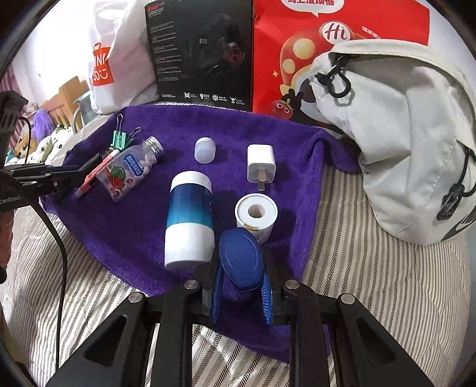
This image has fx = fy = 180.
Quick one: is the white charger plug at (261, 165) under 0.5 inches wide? no
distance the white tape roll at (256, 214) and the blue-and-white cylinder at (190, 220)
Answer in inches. approx. 1.9 inches
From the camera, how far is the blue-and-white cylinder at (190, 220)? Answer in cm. approx. 11.7 centimetres
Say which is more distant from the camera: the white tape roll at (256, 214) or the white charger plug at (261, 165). the white charger plug
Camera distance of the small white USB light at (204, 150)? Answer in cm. approx. 18.5 centimetres
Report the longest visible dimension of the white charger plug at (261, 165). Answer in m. approx. 0.042 metres
